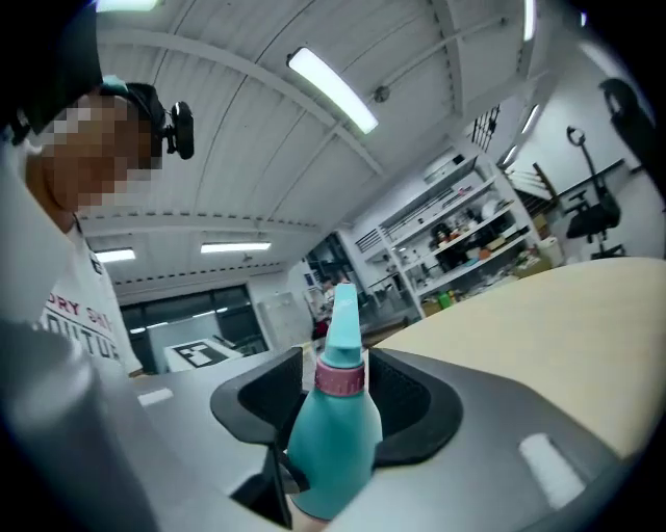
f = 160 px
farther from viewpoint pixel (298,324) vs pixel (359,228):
Pixel (359,228).
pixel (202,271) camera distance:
3.0 meters.
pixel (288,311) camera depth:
3.9 meters.
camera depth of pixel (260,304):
3.6 meters.
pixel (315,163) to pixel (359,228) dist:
5.6 meters.
